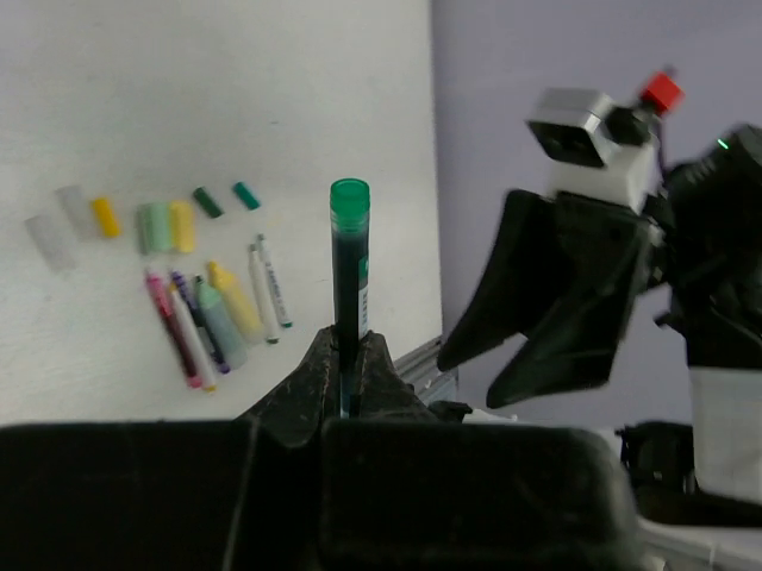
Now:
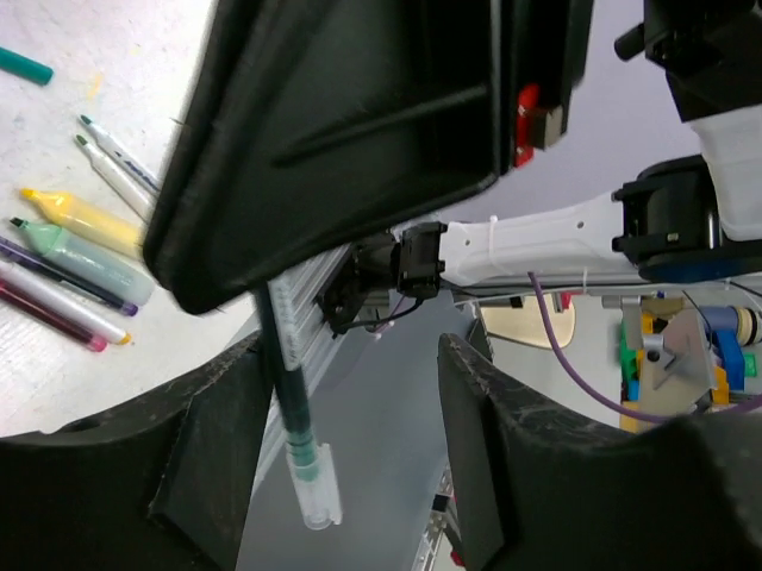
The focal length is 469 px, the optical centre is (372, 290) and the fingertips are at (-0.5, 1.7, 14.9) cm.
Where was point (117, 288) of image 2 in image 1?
[225, 349]
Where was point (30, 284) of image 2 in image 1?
[184, 319]
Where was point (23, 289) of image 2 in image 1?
[179, 320]
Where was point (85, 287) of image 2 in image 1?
[211, 337]
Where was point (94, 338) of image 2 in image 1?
[196, 376]
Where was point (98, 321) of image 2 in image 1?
[205, 365]
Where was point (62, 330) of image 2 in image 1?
[183, 359]
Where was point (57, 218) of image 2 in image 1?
[218, 287]
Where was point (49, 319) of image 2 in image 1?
[181, 347]
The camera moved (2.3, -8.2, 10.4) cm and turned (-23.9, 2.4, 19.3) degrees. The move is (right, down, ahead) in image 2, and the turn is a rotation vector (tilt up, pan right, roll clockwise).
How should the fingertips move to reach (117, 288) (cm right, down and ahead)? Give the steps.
In image 1: (225, 349)
Lens distortion: small
Corrected for the turn = (225, 349) rotated by (23.9, -2.4, -19.3) degrees = (196, 204)
Shift in y = 204 - 288 = -84 px
Pixels from centre = 204 - 290 = -86 px
Depth = (focal length * move down - pixels from centre * move ahead) / shift = (469 * (-8.2) - (-86) * 10.4) / (-84) = (-3845.8 - (-894.4)) / (-84) = -2951.4 / (-84) = 35.1 cm
Right of the camera: about -19.2 cm
Down from the camera: about -0.1 cm
Offset = (right, down, depth) - fingertips = (-19.2, -0.1, 35.1) - (-0.5, 1.7, 14.9) = (-18.7, -1.8, 20.2) cm
Between the fingers? no
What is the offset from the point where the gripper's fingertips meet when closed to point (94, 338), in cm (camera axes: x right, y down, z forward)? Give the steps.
In image 1: (196, 376)
Lens distortion: small
Corrected for the turn = (196, 376) rotated by (23.9, -2.4, -19.3) degrees = (182, 239)
Shift in y = 239 - 338 = -99 px
Pixels from centre = 239 - 290 = -51 px
Depth = (focal length * move down - pixels from centre * move ahead) / shift = (469 * (-8.2) - (-51) * 10.4) / (-99) = (-3845.8 - (-530.4)) / (-99) = -3315.4 / (-99) = 33.5 cm
Right of the camera: about -20.0 cm
Down from the camera: about 3.5 cm
Offset = (right, down, depth) - fingertips = (-20.0, 3.5, 33.5) - (-0.5, 1.7, 14.9) = (-19.5, 1.8, 18.6) cm
Between the fingers? no
